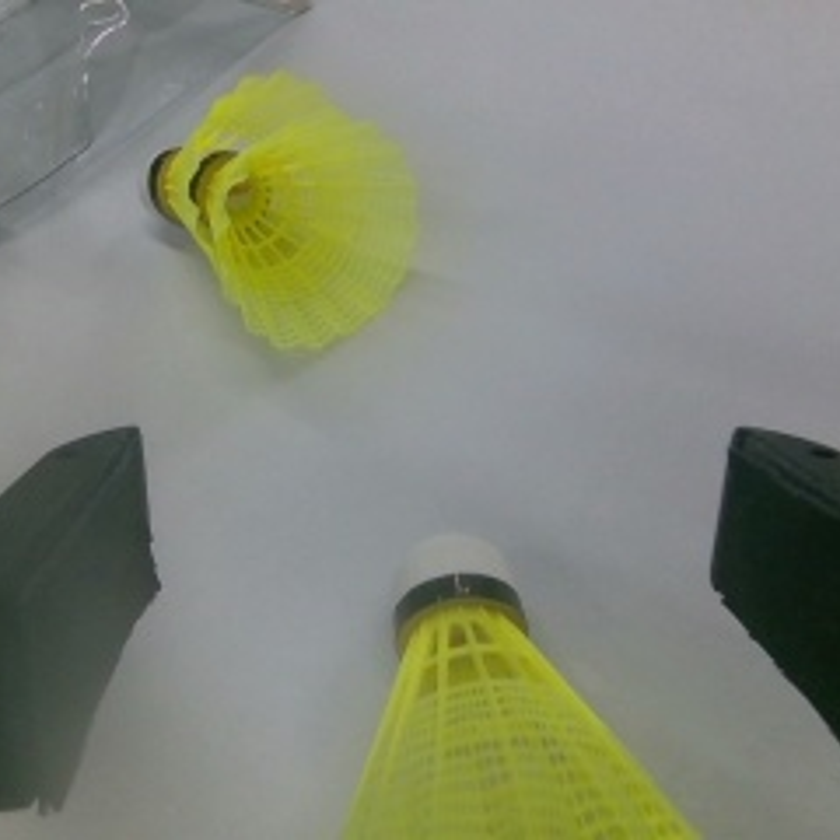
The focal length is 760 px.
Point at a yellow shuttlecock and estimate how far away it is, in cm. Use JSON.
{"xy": [285, 183], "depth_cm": 24.5}
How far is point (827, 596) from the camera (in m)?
0.079
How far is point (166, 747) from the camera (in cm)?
16.8
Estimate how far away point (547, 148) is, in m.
0.260
